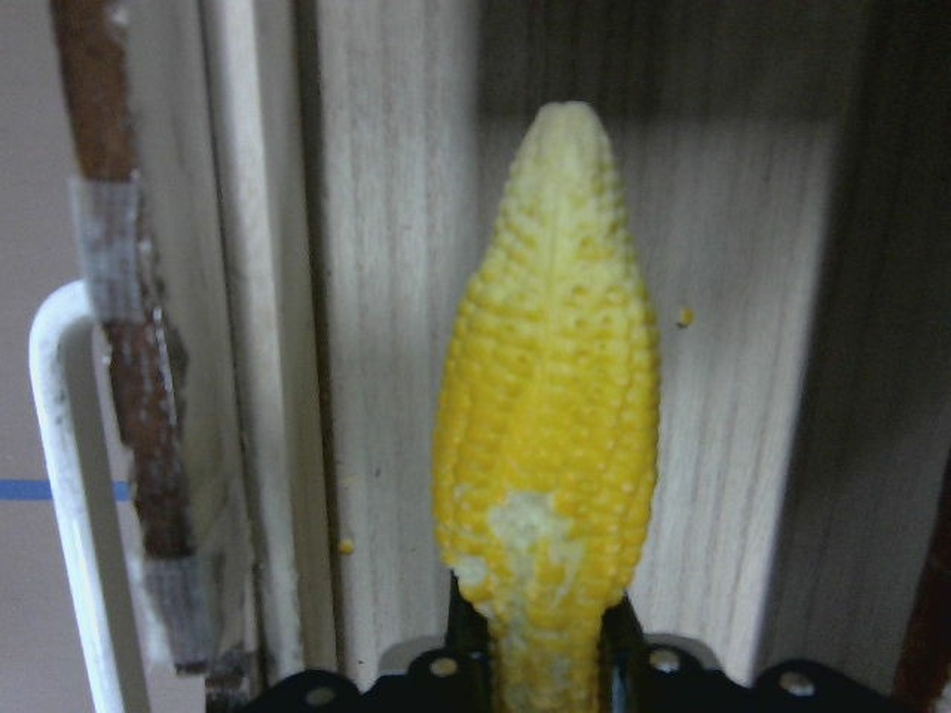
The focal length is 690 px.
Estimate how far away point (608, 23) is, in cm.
16.4
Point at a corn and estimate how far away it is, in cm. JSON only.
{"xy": [546, 424], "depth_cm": 11.9}
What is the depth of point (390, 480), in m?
0.193
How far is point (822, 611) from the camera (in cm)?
22.0
